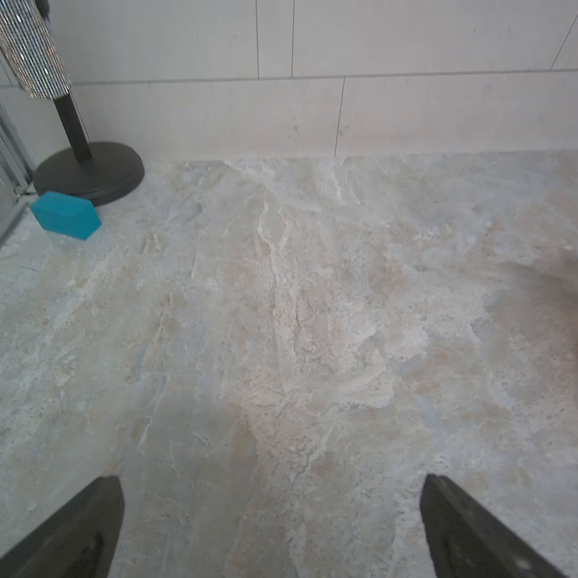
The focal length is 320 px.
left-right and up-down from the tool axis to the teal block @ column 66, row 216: left 18 centimeters and up 2 centimeters
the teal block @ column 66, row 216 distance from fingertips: 29 centimeters
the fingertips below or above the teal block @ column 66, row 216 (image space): below
